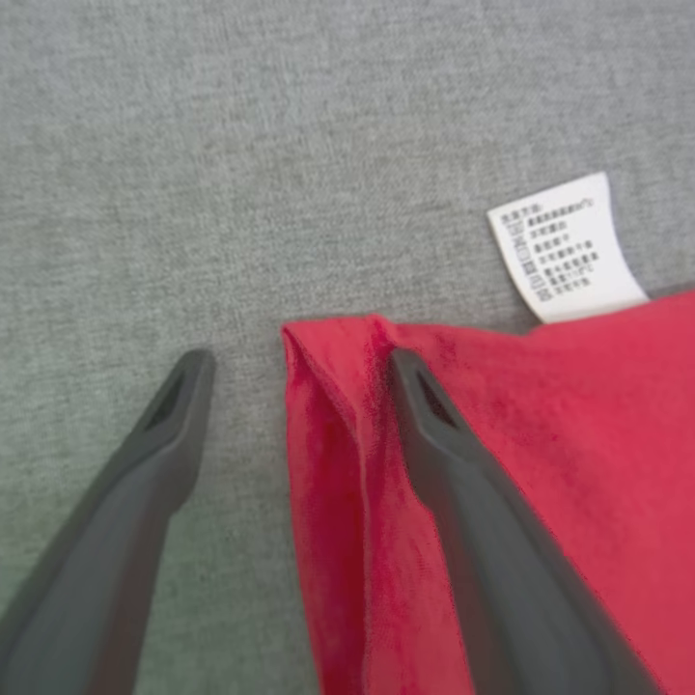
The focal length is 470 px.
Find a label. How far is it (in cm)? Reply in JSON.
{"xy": [554, 233], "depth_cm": 10.1}
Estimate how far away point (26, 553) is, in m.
0.092
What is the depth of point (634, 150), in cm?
10.3
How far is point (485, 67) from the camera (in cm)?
10.3
